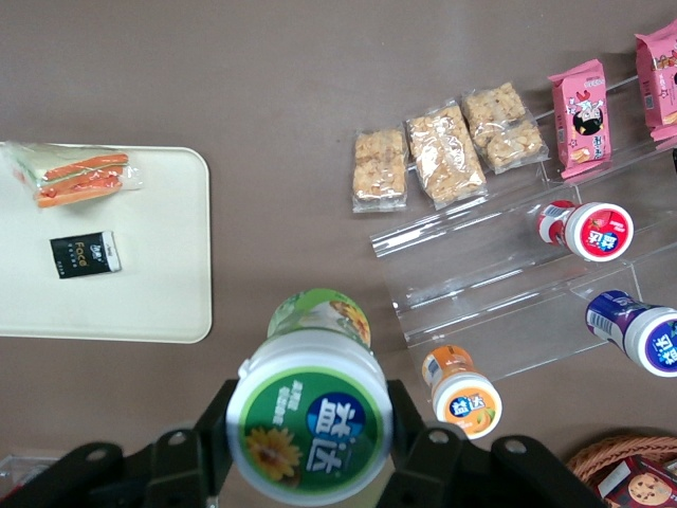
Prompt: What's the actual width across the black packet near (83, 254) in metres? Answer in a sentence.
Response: It measures about 0.051m.

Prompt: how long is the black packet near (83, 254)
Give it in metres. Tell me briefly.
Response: Roughly 0.077m at its longest.

